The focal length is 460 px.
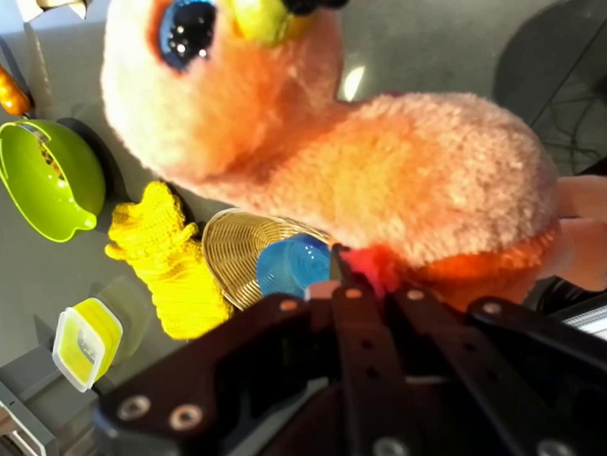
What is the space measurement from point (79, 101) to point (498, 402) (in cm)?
72.4

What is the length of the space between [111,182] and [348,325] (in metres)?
0.69

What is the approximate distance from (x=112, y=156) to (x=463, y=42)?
20.48 inches

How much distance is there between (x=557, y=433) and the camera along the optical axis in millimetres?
74

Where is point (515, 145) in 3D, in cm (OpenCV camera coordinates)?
(6.1, -2.4, 13.9)

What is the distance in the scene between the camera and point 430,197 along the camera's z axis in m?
0.14

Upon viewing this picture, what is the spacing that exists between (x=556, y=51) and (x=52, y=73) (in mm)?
656

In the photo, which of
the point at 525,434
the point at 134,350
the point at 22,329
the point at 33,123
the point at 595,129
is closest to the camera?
the point at 525,434

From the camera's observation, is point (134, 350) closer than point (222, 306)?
No

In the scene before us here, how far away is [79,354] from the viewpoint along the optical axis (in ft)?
3.12

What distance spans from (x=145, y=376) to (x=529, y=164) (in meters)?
0.12

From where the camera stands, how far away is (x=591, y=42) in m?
0.33

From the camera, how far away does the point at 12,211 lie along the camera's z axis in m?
0.96

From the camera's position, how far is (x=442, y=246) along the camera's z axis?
14.1 centimetres

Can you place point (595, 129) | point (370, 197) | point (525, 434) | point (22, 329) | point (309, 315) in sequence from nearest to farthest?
point (525, 434)
point (309, 315)
point (370, 197)
point (595, 129)
point (22, 329)

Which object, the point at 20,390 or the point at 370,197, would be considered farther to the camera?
the point at 20,390

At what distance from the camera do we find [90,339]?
0.88 metres

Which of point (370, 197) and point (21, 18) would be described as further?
point (21, 18)

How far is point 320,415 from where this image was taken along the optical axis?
8.7 centimetres

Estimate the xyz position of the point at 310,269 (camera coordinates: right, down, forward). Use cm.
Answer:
(0.7, 4.5, 50.4)

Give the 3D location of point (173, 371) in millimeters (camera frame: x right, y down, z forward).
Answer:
(-27, 29, 94)

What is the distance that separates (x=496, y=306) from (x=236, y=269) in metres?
0.48

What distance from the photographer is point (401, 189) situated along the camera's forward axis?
14.3cm
